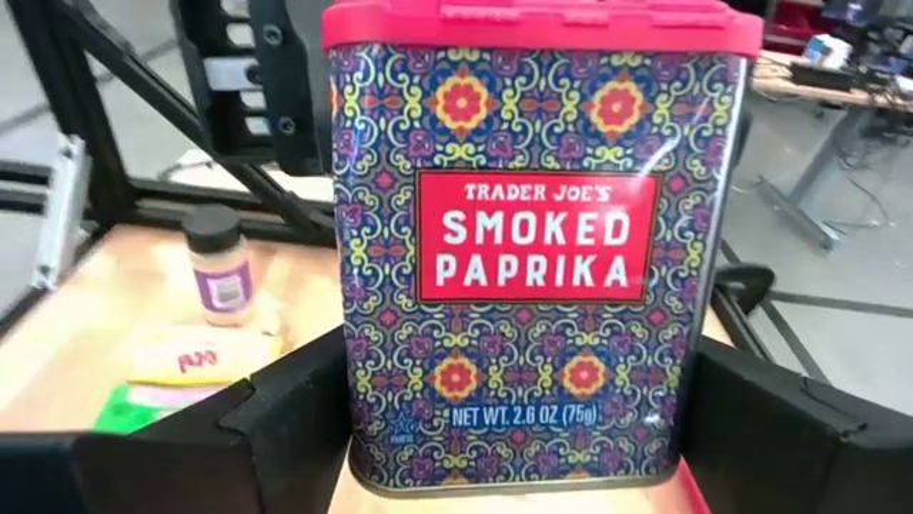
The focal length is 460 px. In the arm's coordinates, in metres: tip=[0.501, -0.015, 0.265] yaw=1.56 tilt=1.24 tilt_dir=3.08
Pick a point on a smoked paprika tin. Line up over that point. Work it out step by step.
Smoked paprika tin: at (537, 114)
Where the gripper would land: (503, 337)
Gap right in the picture ≈ -0.008 m, after correcting for the viewing angle (in raw pixels, the point is right of the landing spot)
Gap up in the picture ≈ -0.006 m, after correcting for the viewing angle (in raw pixels, the point is above the landing spot)
Picture right, in the arm's axes = (cos(yaw), sin(yaw)) = (cos(1.56), sin(1.56)) = (0.011, 1.000)
Picture up, in the arm's axes = (-sin(yaw), cos(yaw)) = (-1.000, 0.011)
Move = gap right × picture right + gap up × picture up = -0.008 × (0.011, 1.000) + (-0.006) × (-1.000, 0.011) = (0.006, -0.008) m
New position = tip + move = (0.501, -0.015) + (0.006, -0.008) = (0.507, -0.023) m
Distance to move = √(0.006² + (-0.008)²) = 0.010 m
Already lined up (within 0.02 m)? 0.010 < 0.02, so yes
